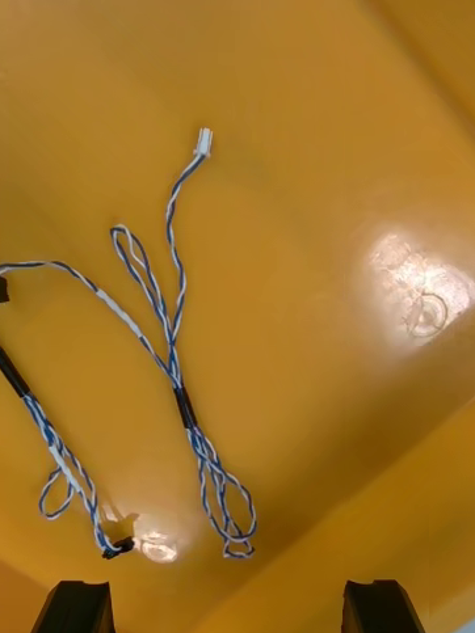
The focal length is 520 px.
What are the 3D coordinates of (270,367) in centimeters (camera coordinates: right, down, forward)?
(1.3, 2.1, 20.7)

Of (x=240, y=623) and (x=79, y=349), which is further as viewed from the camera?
(x=240, y=623)

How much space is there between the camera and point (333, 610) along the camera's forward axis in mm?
202

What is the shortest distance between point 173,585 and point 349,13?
9.66 inches

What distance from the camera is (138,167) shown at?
17.8cm

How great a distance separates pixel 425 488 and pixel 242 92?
16.7 cm

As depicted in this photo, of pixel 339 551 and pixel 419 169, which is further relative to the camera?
pixel 339 551

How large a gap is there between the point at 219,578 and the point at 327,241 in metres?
0.166

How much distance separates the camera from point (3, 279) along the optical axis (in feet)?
0.601

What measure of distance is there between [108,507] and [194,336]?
89 millimetres

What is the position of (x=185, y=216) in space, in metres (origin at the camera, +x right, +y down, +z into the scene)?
(-0.018, -0.035, 0.185)

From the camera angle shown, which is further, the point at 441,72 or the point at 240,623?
the point at 240,623

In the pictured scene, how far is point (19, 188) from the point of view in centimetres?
17.6

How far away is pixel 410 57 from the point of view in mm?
173

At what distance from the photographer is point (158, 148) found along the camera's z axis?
17.6cm

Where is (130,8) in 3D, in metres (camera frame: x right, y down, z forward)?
(-0.033, -0.095, 0.163)

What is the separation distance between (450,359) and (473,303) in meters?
0.025

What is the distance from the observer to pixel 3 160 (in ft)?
0.566

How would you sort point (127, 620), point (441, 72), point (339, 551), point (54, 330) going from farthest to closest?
point (127, 620) → point (339, 551) → point (54, 330) → point (441, 72)

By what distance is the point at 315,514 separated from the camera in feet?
0.766

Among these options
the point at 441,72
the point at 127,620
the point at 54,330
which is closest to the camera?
the point at 441,72

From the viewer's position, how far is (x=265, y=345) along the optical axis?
203 millimetres

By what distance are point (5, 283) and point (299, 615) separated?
0.586 feet
